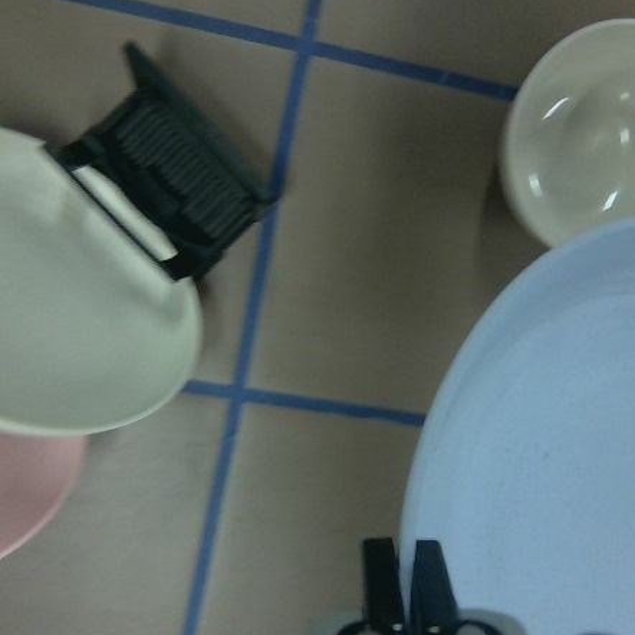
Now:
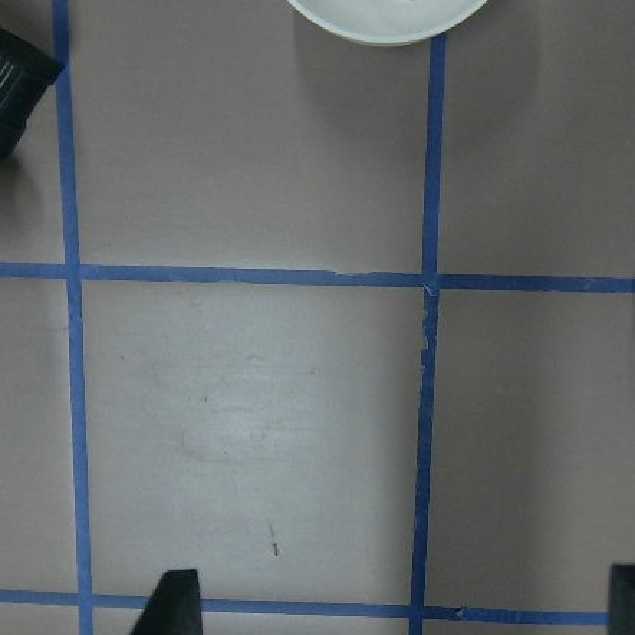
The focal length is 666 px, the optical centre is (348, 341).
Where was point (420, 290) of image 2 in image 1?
hidden
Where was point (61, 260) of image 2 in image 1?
[228, 382]
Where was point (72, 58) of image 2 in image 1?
[282, 201]
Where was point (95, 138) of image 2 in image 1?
[286, 277]
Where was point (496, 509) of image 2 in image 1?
hidden
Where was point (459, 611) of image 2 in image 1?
out of view
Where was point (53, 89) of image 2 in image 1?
[259, 226]
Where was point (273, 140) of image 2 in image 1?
[445, 305]
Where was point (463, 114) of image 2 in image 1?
hidden
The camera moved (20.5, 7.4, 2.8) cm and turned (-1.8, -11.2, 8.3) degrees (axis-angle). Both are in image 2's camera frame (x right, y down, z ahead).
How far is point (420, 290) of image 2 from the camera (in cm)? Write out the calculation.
Match in image 1: hidden, so can't triangulate
Depth by eye ≈ 44.5 cm
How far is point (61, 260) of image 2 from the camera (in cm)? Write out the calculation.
Match in image 1: (228, 382)
Lens distortion: small
Without the rotation = (228, 382) rotated by (1.8, 11.2, -8.3) degrees = (365, 368)
Shift in x = 365 - 61 = 304 px
Pixels from centre = 365 - 348 = 17 px
Depth = (focal length * move right - pixels from centre * move ahead) / shift = (666 * 20.5 - 17 * 2.8) / 304 = (13653 - 47.6) / 304 = 13605.4 / 304 = 44.8 cm
